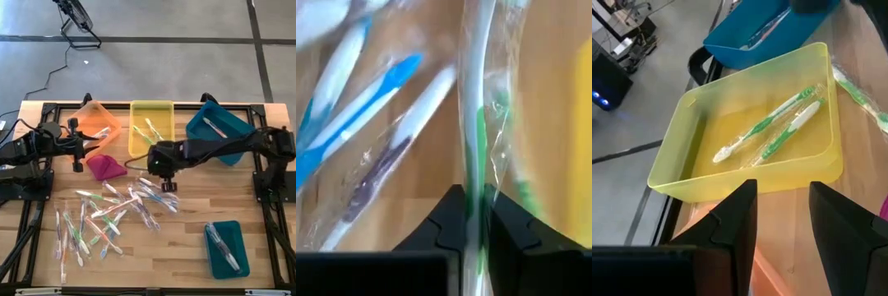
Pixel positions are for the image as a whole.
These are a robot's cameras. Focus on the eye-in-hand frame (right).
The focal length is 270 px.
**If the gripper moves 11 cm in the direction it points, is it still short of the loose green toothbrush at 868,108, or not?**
Yes.

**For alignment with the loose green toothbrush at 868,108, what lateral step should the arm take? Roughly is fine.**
Should be 0.12 m to the right.

